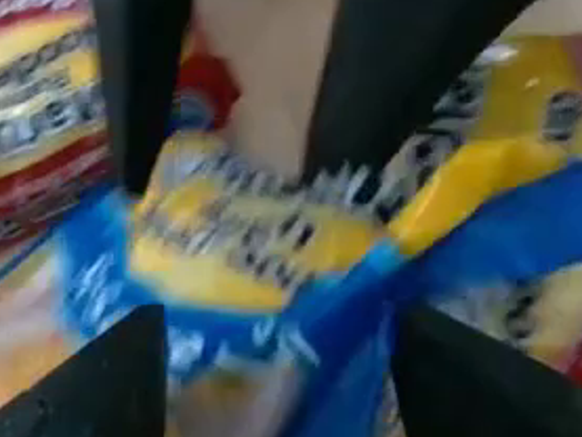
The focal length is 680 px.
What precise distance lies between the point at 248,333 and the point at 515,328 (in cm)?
5.3

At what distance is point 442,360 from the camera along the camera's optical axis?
9.0 centimetres

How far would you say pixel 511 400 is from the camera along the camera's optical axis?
76 millimetres

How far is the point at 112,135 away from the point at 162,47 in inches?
0.68

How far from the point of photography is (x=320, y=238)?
0.120 meters

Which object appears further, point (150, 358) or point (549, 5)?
point (549, 5)

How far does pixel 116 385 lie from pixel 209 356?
0.037m

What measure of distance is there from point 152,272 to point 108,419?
0.186ft

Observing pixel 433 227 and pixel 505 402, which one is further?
pixel 433 227

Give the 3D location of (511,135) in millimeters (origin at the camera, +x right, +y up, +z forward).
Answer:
(47, 18, 156)

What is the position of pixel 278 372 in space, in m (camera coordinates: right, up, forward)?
(-0.002, -0.024, 0.108)

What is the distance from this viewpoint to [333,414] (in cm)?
10.8

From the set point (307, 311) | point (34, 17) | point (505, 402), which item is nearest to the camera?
point (505, 402)

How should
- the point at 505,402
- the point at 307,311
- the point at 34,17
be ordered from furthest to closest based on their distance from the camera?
the point at 34,17 > the point at 307,311 > the point at 505,402

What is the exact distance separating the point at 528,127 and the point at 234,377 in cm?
9.0

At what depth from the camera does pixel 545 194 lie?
0.115 meters

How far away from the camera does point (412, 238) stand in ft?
0.368

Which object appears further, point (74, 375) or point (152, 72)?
point (152, 72)

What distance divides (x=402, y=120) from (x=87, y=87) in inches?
4.18

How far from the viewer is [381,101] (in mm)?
132

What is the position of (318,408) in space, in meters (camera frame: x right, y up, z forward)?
(0.004, -0.030, 0.108)

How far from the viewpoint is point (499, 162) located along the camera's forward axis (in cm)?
11.5

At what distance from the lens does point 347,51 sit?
0.449 feet
